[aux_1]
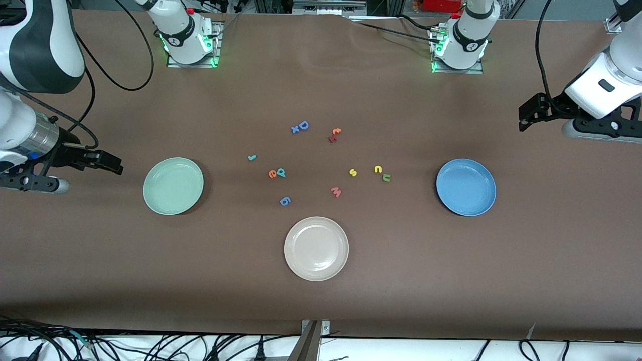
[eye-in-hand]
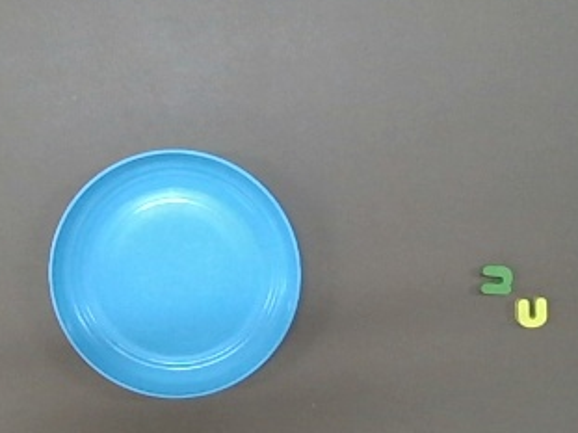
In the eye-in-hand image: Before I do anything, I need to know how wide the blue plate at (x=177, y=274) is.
Looks like 198 mm.
